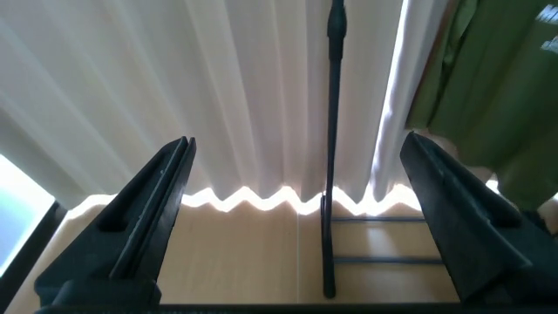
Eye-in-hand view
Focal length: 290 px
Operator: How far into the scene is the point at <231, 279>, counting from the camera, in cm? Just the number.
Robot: 103.4
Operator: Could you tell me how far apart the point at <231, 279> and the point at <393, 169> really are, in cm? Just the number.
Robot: 70.4
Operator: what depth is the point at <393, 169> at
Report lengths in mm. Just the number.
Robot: 1013
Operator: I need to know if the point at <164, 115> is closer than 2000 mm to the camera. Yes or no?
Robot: Yes
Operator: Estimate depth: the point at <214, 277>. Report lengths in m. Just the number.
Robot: 1.046
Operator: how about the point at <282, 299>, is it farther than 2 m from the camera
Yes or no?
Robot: No
